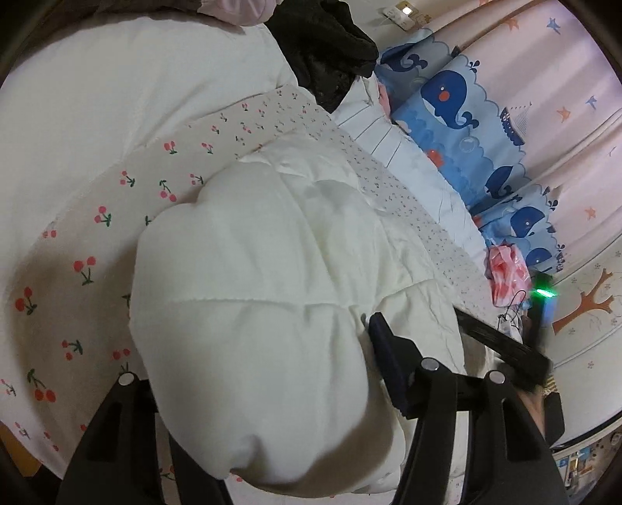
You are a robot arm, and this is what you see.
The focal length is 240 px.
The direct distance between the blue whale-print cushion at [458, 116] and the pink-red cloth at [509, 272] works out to 67 centimetres.
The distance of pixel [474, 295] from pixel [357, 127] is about 57 centimetres.
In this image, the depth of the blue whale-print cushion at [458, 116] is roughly 71 centimetres.
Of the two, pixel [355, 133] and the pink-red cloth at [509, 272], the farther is the pink-red cloth at [509, 272].
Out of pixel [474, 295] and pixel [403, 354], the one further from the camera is pixel [474, 295].
